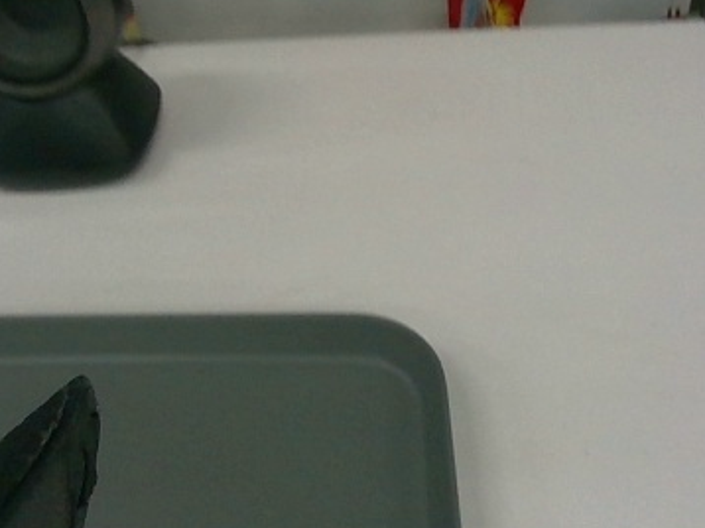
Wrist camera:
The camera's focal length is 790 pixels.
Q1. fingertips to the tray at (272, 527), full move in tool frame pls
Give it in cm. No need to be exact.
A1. Estimate: 3 centimetres to the left, 15 centimetres down and 10 centimetres forward.

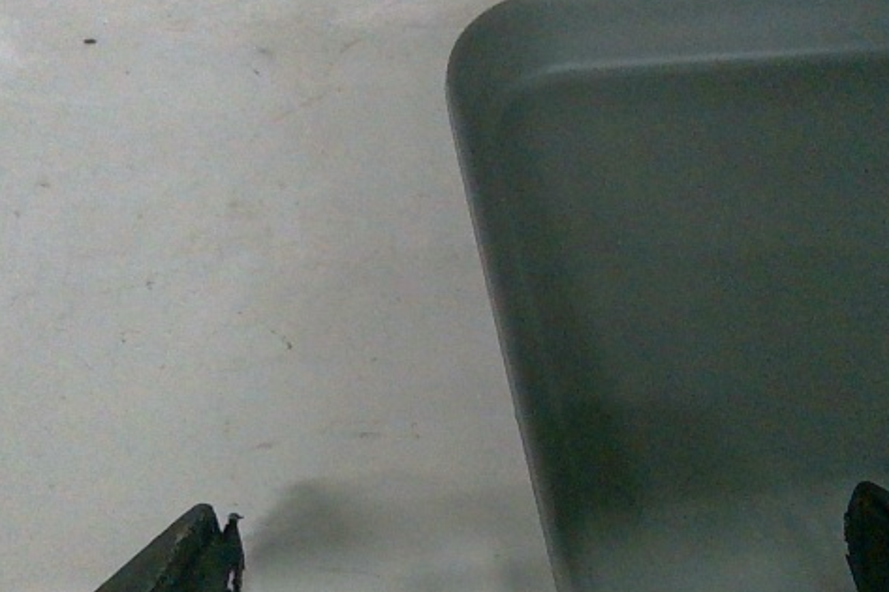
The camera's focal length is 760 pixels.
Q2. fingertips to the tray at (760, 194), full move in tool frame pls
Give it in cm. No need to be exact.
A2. Estimate: 5 centimetres to the right, 2 centimetres up and 7 centimetres forward.

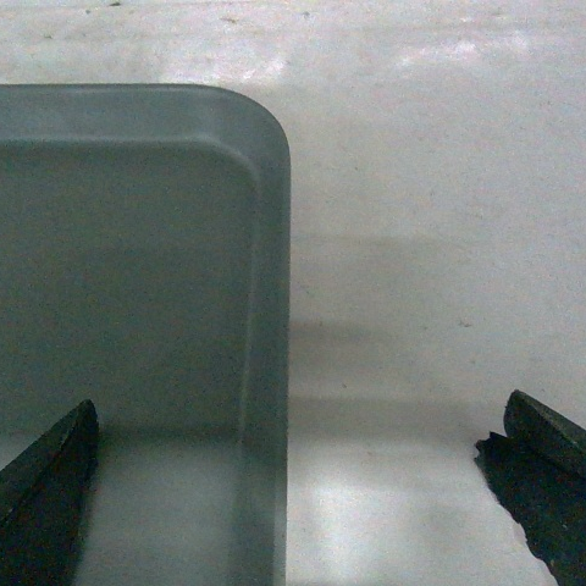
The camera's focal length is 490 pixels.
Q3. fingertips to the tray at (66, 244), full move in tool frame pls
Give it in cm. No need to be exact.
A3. Estimate: 6 centimetres to the left, 2 centimetres up and 5 centimetres forward.

